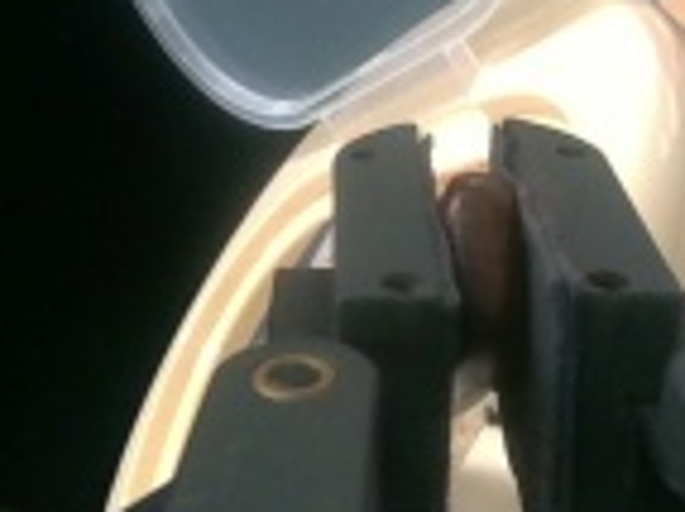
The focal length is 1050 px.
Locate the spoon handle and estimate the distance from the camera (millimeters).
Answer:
(481, 232), 96 millimeters

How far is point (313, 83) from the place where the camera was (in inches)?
11.67

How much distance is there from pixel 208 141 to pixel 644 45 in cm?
124.6

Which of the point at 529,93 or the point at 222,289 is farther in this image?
the point at 222,289

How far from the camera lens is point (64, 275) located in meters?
1.291

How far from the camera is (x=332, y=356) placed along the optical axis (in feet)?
0.246

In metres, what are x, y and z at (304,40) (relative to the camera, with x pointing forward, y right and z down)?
(0.288, -0.011, -0.061)

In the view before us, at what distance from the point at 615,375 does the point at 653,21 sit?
13.6 centimetres

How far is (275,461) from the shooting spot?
6.5 cm

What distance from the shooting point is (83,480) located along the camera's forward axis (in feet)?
4.195

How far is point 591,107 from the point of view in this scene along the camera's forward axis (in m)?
0.192

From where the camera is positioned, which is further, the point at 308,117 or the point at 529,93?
the point at 308,117

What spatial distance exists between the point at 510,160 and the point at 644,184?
0.071 meters

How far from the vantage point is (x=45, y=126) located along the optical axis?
1294 mm

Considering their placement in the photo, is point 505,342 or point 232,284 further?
point 232,284

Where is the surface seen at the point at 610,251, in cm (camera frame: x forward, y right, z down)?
(8.3, 2.1, 0.0)

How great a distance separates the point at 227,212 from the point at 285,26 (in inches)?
44.58

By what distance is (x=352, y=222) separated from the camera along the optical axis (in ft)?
0.301
